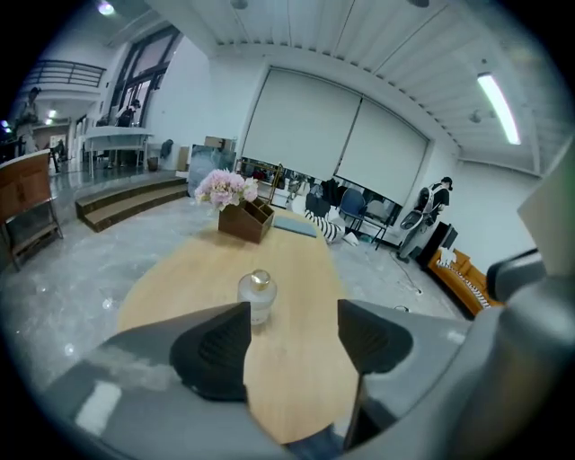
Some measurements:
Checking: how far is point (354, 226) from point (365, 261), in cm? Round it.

about 88 cm

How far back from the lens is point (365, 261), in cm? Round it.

about 158 cm

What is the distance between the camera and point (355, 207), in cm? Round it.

about 215 cm

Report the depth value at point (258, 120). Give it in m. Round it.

about 1.85 m

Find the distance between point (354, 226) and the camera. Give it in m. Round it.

about 2.30 m

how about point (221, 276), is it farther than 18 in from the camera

no

